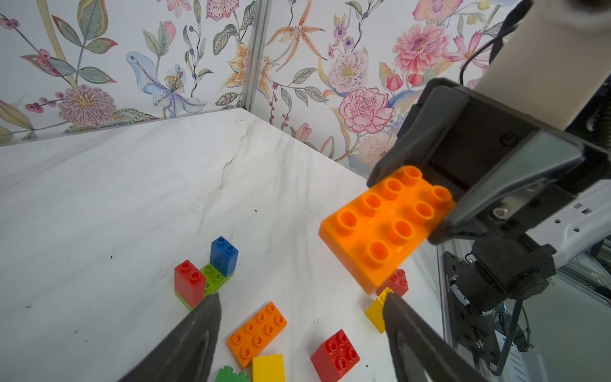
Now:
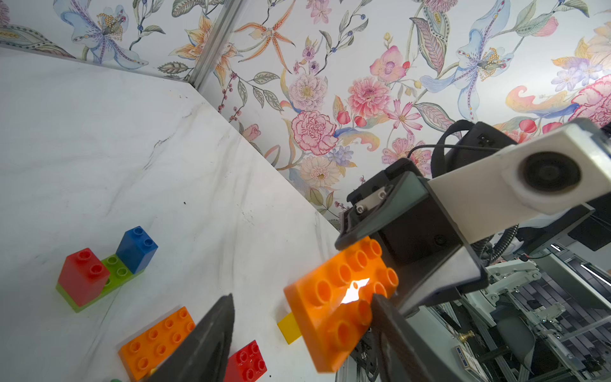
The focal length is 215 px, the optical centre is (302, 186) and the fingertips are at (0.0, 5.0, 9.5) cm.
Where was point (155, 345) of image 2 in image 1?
[252, 336]
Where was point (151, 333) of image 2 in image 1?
[248, 326]
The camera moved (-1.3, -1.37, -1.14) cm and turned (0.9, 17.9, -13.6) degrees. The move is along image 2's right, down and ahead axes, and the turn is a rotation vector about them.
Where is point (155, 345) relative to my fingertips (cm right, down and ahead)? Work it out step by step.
Match in image 1: (252, 336)
Lens distortion: small, but non-square pixels can throw off triangulation
Depth ≈ 21.1 cm
Right of the camera ≈ -14.5 cm
Down from the camera ≈ 14.7 cm
From the fingertips = (right, down, depth) − fingertips = (-14.5, 14.7, 21.1) − (0.0, 5.0, 9.5) = (-14.5, 9.7, 11.6) cm
Between the fingers? no
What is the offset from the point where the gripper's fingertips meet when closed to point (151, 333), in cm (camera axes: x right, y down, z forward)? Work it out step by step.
Match in image 1: (248, 326)
Lens distortion: small, but non-square pixels can throw off triangulation
Depth ≈ 21.5 cm
Right of the camera ≈ -15.2 cm
Down from the camera ≈ 13.8 cm
From the fingertips = (right, down, depth) − fingertips = (-15.2, 13.8, 21.5) − (0.0, 5.0, 9.5) = (-15.2, 8.8, 12.0) cm
Between the fingers? no
